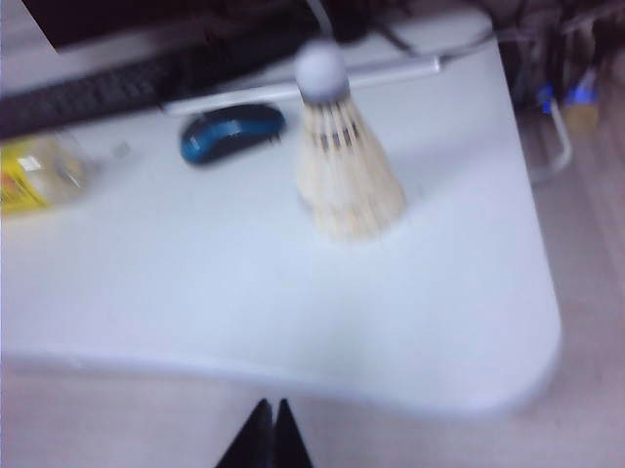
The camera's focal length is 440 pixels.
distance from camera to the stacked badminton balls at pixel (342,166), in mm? Looking through the camera, the stacked badminton balls at pixel (342,166) is about 247 mm away.
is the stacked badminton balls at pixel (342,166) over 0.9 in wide yes
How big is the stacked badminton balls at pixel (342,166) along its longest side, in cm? Along its longest axis, the stacked badminton balls at pixel (342,166) measures 10.8 cm.
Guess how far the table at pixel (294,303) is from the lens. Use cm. Looking through the camera, the table at pixel (294,303) is about 25.1 cm away.
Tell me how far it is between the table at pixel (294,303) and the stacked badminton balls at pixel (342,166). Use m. Straight-line distance, the table at pixel (294,303) to the stacked badminton balls at pixel (342,166): 0.082 m.
